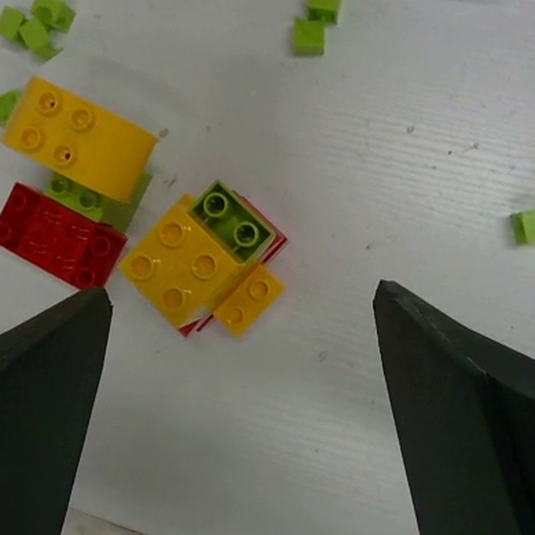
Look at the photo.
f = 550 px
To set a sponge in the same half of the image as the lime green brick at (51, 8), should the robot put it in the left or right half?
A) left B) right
A) left
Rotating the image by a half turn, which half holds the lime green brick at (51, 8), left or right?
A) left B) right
B) right
